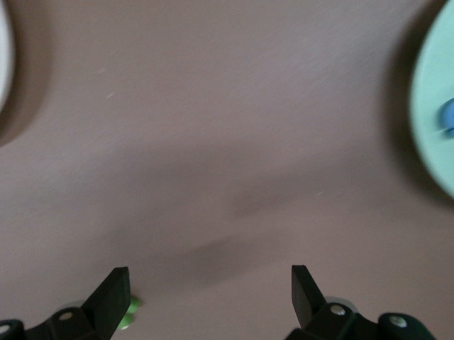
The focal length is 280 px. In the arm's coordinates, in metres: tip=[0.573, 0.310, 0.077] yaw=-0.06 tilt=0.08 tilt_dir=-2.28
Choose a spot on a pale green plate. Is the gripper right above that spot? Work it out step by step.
Pale green plate: at (433, 86)
Going straight down, the gripper lands at: (219, 221)
Error right in the picture ≈ 0.168 m
Error up in the picture ≈ 0.112 m
Picture right, in the arm's axes = (cos(yaw), sin(yaw)) = (cos(-0.06), sin(-0.06)) = (0.998, -0.060)
Picture up, in the arm's axes = (-sin(yaw), cos(yaw)) = (0.060, 0.998)
Move = error right × picture right + error up × picture up = 0.168 × (0.998, -0.060) + 0.112 × (0.060, 0.998) = (0.174, 0.102) m
New position = tip + move = (0.573, 0.310) + (0.174, 0.102) = (0.747, 0.412) m
Length of the move = √(0.174² + 0.102²) = 0.202 m
Lined up (within 0.02 m)? 0.202 ≥ 0.02, so no
